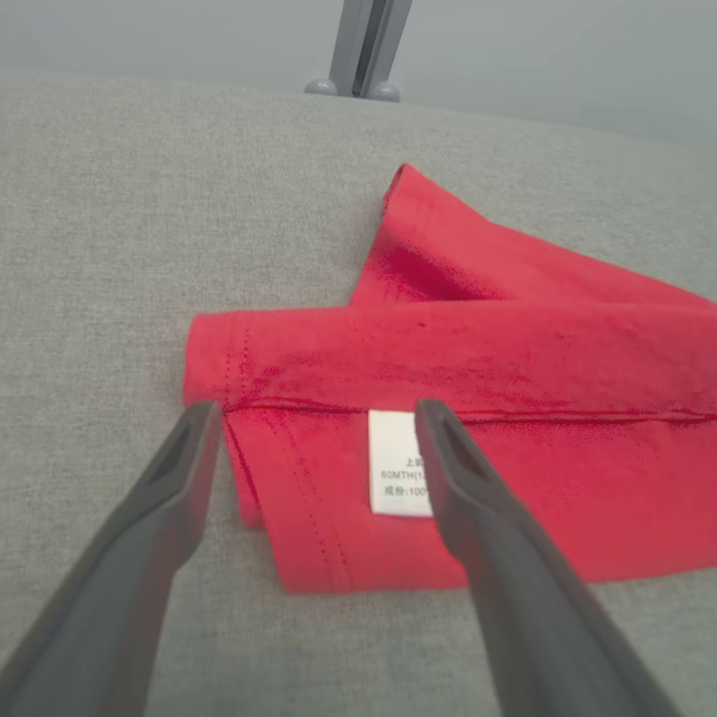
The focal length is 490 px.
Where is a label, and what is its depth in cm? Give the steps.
Position in the image: (397, 476)
Edges: (398, 412), (401, 516)
Span in the image = √((401 − 398)² + (516 − 412)²) = 104 px
True span ≈ 3.0 cm
Distance = focal length × true span / span in the image = 490 × 3.0 / 104 = 14.1 cm
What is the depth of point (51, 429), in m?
0.144
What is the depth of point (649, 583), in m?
0.154
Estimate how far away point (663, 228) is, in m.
0.280
